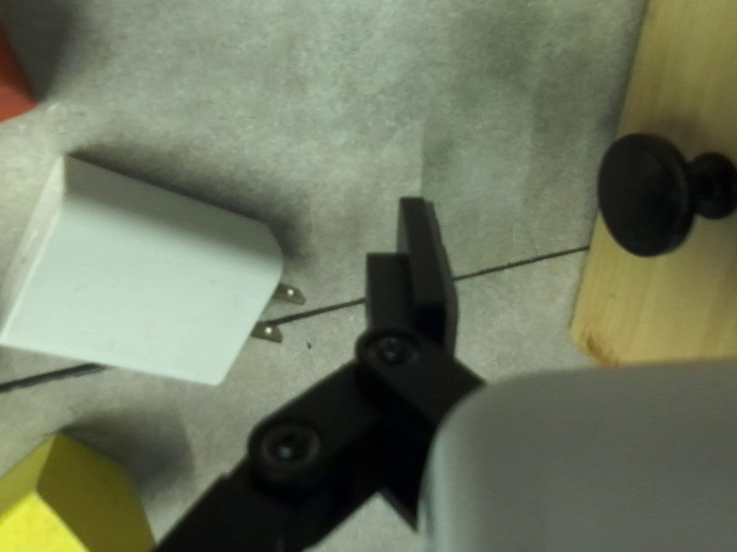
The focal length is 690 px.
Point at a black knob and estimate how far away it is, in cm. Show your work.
Location: (645, 195)
Edge pixels: (597, 181), (724, 218)
Apparent size = √((724 − 597)² + (218 − 181)²) = 132 px
Physical size ≈ 3.3 cm
Distance = focal length × physical size / apparent size = 690 × 3.3 / 132 = 17.2 cm
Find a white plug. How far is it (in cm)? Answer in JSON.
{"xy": [138, 275], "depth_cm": 14.8}
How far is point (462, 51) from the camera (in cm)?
18.0
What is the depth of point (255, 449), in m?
0.095
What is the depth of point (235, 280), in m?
0.158
